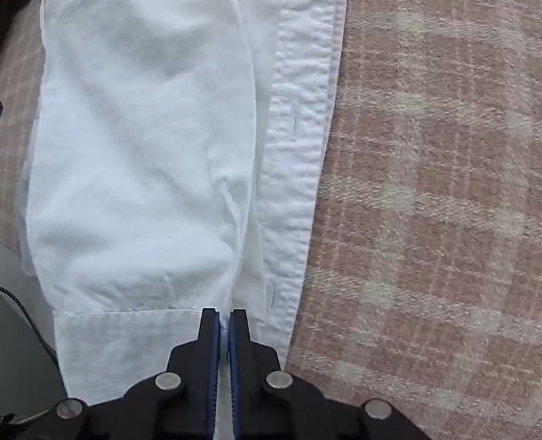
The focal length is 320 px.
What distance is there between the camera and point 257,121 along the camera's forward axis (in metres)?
0.12

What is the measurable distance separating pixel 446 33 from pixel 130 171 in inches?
5.83

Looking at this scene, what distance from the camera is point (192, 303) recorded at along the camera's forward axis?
0.397ft

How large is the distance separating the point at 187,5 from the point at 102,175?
0.09m

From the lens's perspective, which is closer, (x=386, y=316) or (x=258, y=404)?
(x=258, y=404)

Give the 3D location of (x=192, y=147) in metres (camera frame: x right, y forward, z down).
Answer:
(-0.032, 0.127, -0.030)

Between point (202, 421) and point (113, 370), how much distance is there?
0.08 meters

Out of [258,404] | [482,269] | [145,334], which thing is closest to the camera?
[258,404]

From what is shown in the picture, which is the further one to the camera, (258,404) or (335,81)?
(335,81)

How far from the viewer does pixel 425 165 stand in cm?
10.5

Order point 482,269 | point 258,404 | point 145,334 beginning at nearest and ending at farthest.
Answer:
point 258,404, point 482,269, point 145,334

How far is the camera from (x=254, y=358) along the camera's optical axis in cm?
8.4

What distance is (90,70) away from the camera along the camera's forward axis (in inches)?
5.64

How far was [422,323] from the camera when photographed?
107mm

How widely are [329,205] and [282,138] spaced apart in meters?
0.03

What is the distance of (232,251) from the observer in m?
0.12

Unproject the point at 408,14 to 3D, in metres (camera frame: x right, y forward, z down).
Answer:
(0.059, 0.102, -0.082)

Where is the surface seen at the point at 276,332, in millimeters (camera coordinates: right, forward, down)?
(3, 129, 47)

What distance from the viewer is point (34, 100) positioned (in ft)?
0.73

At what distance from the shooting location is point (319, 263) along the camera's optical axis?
0.405ft

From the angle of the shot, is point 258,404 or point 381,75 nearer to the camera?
point 258,404

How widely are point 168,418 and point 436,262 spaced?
9.8 centimetres

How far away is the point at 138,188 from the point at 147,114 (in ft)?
0.11
